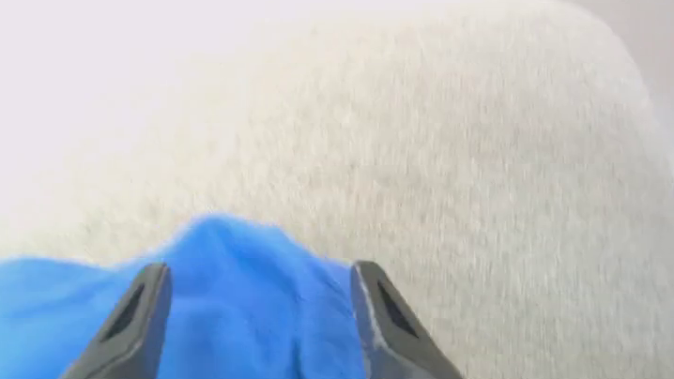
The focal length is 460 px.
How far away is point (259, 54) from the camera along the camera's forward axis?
0.385 metres

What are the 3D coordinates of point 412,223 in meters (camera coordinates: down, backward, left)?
(0.020, -0.264, -0.041)

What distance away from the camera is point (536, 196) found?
28.7cm

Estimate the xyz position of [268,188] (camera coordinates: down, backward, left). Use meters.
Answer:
(-0.001, -0.276, 0.042)

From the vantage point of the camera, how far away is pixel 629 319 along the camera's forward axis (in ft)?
0.790

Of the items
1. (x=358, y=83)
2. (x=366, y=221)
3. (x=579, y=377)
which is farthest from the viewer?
(x=358, y=83)

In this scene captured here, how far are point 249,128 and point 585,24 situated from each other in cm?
29.5

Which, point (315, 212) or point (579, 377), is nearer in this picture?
point (579, 377)

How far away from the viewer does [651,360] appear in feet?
0.747

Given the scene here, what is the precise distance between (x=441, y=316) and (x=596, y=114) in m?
0.200

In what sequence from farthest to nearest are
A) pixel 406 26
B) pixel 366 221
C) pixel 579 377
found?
pixel 406 26 > pixel 366 221 > pixel 579 377

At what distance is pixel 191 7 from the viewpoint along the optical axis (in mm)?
472

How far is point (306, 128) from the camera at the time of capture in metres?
0.314

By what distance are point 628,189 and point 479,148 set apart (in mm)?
89

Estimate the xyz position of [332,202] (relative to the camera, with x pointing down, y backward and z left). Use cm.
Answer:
(0.8, -27.0, 0.3)

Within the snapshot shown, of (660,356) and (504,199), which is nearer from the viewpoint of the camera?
(660,356)

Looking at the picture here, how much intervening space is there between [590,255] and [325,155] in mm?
158

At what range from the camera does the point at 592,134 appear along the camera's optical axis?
325 mm

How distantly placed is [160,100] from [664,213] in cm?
34.3

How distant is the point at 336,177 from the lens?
0.929 ft

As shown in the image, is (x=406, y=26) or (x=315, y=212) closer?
(x=315, y=212)

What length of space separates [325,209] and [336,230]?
0.053 feet

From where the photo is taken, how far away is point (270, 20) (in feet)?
1.415
